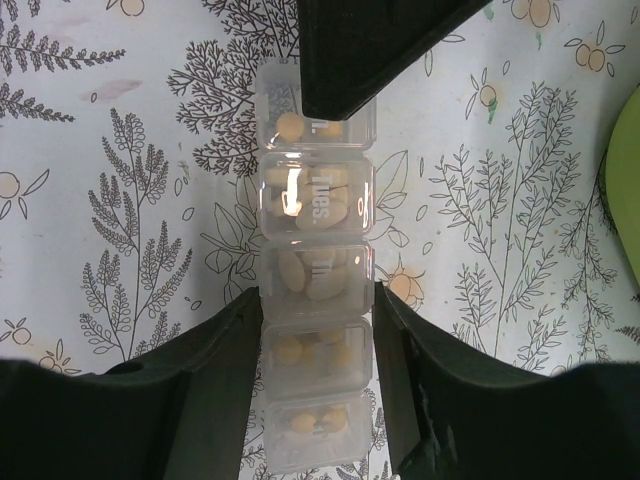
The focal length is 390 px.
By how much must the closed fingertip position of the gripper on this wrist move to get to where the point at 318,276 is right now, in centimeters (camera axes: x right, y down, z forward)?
(0.1, -0.8, -1.1)

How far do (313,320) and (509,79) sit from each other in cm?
13.1

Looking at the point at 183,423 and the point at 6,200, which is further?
the point at 6,200

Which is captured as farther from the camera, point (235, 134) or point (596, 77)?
point (596, 77)

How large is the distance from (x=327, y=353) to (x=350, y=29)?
10.3 cm

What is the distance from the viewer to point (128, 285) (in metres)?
0.14

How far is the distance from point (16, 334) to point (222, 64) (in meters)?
0.12

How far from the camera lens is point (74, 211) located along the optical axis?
134mm

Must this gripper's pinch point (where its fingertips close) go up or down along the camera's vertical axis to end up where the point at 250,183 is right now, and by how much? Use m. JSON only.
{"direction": "up", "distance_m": 0.042}

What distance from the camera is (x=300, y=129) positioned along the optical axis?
13.7 centimetres

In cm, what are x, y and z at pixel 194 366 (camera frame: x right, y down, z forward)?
(-2.4, 2.3, 7.5)

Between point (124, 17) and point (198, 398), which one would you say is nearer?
point (198, 398)

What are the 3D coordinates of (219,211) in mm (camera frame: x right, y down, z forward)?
(-37, -12, 146)

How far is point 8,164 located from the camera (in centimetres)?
12.8

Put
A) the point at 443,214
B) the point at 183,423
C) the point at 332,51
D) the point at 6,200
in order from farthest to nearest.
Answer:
1. the point at 443,214
2. the point at 6,200
3. the point at 332,51
4. the point at 183,423

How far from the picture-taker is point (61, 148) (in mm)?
131

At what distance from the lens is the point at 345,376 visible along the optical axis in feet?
0.48

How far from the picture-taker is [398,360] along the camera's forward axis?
98mm

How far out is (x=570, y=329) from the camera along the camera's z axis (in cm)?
19.3

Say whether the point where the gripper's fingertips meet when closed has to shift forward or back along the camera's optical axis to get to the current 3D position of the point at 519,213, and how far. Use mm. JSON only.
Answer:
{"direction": "forward", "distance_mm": 28}

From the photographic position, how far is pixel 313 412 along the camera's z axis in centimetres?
14.2

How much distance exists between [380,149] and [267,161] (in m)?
0.05

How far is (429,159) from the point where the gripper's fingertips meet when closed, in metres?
0.07

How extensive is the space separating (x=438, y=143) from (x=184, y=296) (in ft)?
0.39

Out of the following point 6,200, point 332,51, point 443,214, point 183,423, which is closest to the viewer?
point 183,423

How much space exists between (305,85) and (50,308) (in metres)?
0.12

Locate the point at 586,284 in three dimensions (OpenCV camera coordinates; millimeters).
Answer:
(131, 20, 192)
